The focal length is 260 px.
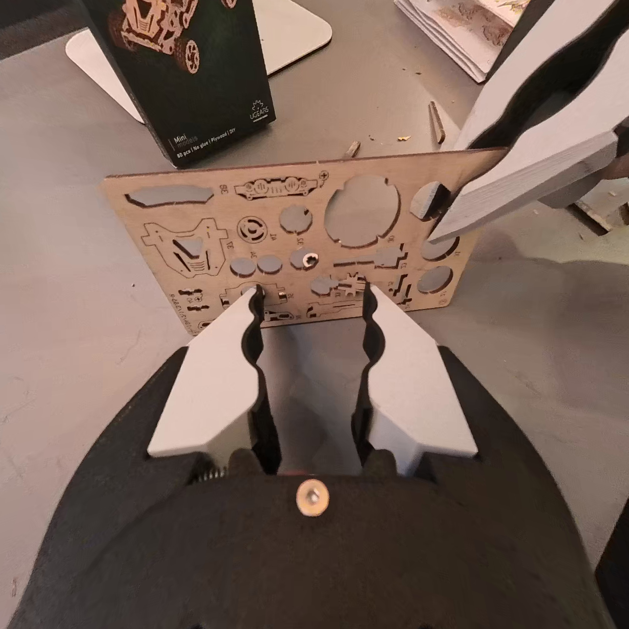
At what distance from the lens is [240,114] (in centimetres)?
20.2

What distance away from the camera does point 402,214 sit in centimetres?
12.4

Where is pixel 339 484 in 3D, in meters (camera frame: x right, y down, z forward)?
(0.005, 0.033, 0.051)

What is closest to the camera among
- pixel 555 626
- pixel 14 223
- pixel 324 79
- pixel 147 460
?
pixel 555 626

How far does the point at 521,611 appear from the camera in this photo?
37 mm

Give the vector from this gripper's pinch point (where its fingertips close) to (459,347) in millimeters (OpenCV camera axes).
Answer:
(91, 36, 14)

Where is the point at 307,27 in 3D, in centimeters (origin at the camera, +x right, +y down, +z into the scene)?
(-0.8, -30.1, 27.6)

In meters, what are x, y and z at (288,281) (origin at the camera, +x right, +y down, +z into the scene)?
(-0.014, -0.018, 0.142)

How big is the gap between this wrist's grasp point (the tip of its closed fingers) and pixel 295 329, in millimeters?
31

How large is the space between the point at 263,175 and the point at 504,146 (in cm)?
10.7

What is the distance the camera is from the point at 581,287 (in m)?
0.18

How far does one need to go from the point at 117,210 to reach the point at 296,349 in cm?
10.8

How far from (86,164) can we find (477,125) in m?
0.27

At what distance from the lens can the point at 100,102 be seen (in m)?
0.23

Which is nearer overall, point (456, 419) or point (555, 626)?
point (555, 626)

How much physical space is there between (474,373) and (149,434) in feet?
0.55

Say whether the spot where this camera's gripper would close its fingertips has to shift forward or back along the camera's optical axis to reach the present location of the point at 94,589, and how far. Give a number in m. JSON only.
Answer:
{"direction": "back", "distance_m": 0.112}

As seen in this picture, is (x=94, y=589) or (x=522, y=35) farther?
(x=522, y=35)

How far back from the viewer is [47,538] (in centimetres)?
4.7

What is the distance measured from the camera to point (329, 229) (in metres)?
0.19

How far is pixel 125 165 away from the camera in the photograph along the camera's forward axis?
0.21 meters

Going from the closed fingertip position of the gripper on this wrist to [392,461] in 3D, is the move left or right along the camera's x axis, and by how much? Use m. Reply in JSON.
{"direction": "right", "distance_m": 0.017}

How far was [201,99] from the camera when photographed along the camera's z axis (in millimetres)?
181

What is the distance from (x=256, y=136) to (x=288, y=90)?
6.7 centimetres

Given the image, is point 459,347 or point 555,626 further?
point 459,347

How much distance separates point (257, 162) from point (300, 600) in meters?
0.24

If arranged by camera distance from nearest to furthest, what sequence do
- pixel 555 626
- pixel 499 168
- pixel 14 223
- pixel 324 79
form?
1. pixel 555 626
2. pixel 499 168
3. pixel 14 223
4. pixel 324 79
